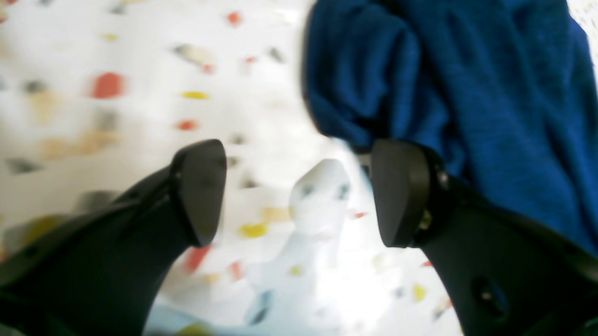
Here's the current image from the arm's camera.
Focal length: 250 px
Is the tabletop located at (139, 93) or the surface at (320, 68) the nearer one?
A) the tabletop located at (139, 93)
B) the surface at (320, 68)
A
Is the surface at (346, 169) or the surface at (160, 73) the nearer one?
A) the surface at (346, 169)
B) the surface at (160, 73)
B
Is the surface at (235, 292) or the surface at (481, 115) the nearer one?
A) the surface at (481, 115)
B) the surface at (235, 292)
B
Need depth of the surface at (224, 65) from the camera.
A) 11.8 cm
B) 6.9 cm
A
